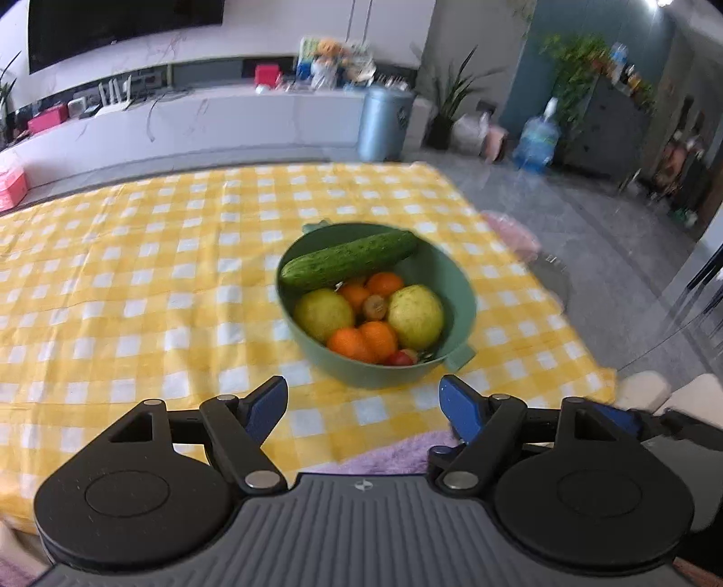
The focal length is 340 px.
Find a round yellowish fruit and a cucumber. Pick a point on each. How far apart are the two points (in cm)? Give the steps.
Round yellowish fruit: pixel (415, 314), depth ≈ 32.8 cm
Cucumber: pixel (317, 270), depth ≈ 31.3 cm
Difference in the image plane ≈ 10.3 cm
Depth difference = 32.8 − 31.3 = 1.5 cm
Straight-line distance = √(difference in the image plane² + depth difference²) = √(10.3² + 1.5²) = 10.4 cm
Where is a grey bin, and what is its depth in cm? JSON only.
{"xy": [387, 109], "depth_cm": 145.4}
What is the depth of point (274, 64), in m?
1.53
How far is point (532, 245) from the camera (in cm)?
97.6
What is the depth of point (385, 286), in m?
0.37
